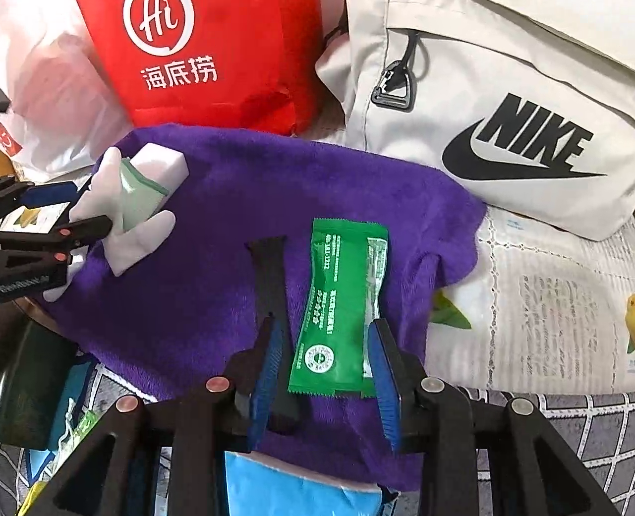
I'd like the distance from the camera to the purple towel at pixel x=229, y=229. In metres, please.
0.233 metres

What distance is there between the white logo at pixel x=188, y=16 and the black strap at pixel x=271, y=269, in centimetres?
22.4 centimetres

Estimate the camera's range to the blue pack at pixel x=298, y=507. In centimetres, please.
9.0 centimetres

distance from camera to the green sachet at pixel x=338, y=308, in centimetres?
18.7 centimetres

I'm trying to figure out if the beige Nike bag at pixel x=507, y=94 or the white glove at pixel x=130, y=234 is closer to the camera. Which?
The beige Nike bag

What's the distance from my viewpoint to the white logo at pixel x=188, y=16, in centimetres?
17.7 centimetres

